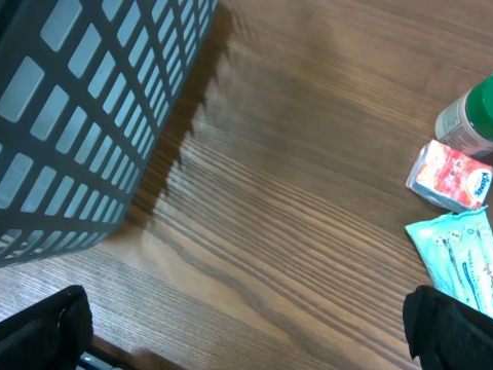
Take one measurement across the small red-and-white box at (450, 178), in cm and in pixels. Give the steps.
Actual size ≈ 6.2 cm
Opposite edges: (438, 206), (463, 153)
Size in pixels = √((463 − 438)² + (206 − 153)²) = 59 px
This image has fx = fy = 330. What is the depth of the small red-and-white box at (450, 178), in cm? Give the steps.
Distance from the camera = focal length × actual size ÷ size in pixels = 330 × 6.2 ÷ 59 = 34.7 cm
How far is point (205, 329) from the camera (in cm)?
33.7
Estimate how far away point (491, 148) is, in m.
0.33
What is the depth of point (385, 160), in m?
0.38
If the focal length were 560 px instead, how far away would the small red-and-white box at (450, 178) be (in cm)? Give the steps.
Distance from the camera = focal length × actual size ÷ size in pixels = 560 × 6.2 ÷ 59 = 58.8 cm
